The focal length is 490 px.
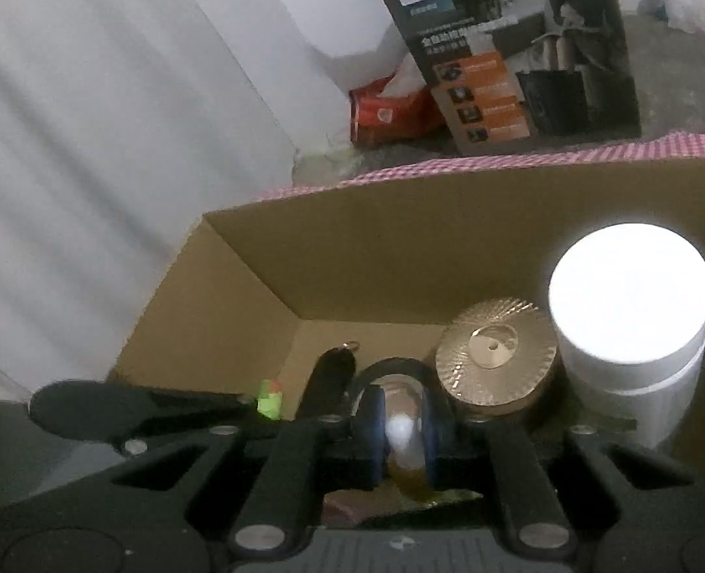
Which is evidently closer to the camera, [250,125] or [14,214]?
[14,214]

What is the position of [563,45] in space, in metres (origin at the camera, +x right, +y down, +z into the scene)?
(0.379, -0.446, 0.754)

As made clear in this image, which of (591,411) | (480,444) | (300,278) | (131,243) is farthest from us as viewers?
(131,243)

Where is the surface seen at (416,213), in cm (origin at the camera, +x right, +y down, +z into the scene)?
(2.7, -3.1, 20.6)

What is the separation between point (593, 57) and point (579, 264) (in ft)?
2.75

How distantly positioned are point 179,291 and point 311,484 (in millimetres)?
206

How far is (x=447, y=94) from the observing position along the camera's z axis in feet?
3.06

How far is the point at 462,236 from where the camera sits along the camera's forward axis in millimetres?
207

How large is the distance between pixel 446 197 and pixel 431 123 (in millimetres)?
999

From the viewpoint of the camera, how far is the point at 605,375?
12.0 centimetres

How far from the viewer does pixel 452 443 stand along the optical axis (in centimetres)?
9.1

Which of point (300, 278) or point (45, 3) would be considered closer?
point (300, 278)

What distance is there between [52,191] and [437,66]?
876mm

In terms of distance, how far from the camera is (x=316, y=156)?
4.533 ft

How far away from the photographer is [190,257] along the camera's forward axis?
263mm

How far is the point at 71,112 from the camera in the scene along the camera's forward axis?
915mm

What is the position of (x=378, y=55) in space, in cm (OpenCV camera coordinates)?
(6.6, -68.1, 132.5)

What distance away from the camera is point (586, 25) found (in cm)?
70.2

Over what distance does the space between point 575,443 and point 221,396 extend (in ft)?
0.43

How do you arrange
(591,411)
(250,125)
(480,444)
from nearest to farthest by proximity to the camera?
(480,444) < (591,411) < (250,125)

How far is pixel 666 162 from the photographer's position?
0.13 meters

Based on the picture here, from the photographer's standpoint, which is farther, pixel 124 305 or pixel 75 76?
pixel 124 305

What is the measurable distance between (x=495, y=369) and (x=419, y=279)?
67 millimetres
